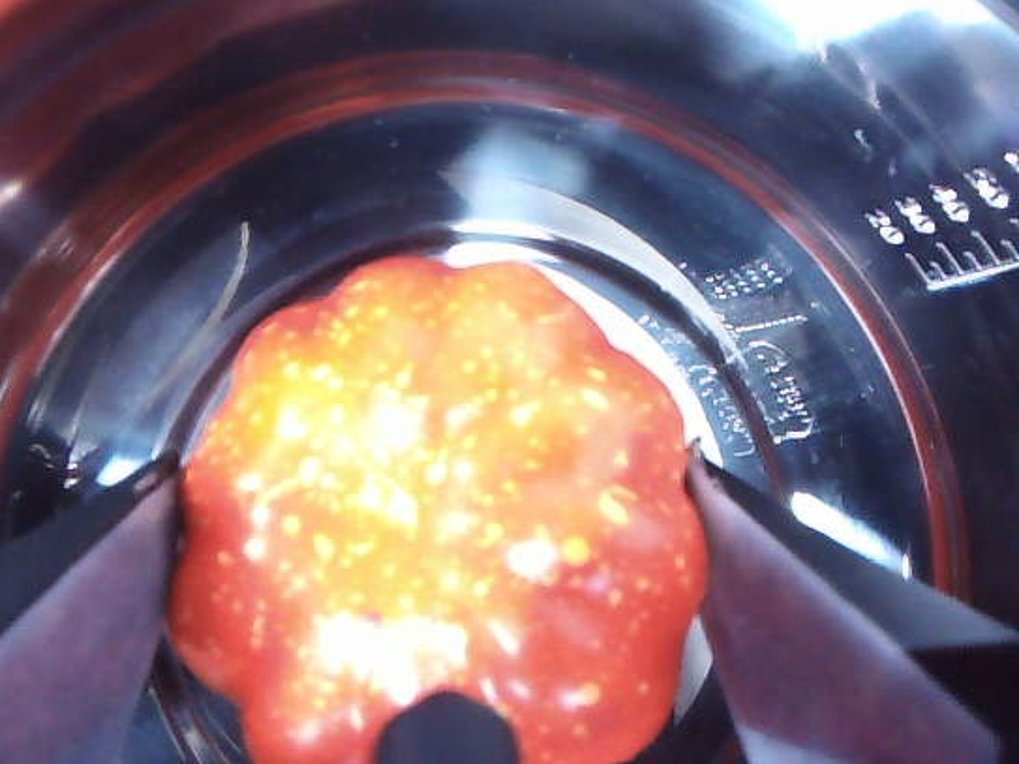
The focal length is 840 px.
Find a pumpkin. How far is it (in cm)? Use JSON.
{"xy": [438, 520], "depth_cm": 9.6}
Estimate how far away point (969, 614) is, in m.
0.072
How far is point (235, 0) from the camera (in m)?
0.120
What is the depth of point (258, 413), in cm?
10.7
